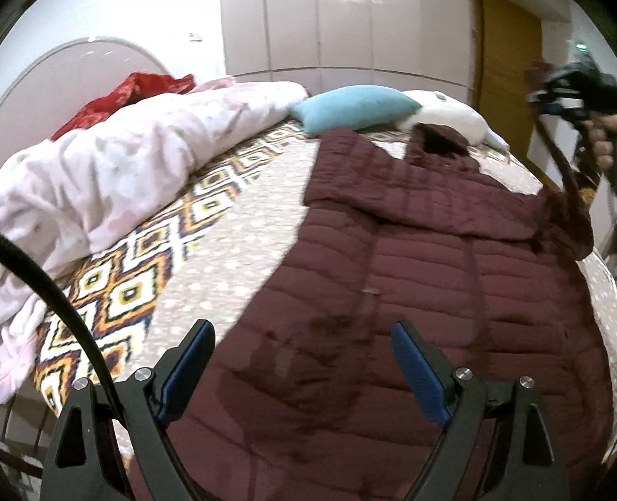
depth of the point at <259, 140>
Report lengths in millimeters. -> 786 millimetres
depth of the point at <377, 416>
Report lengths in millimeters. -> 154 millimetres
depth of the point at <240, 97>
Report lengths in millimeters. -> 660 millimetres
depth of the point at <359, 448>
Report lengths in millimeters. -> 135 millimetres
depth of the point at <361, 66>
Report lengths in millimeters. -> 1544 millimetres
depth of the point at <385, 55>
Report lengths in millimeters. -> 1427 millimetres
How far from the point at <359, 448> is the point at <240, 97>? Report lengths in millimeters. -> 862 millimetres
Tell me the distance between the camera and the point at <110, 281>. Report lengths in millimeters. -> 308 millimetres
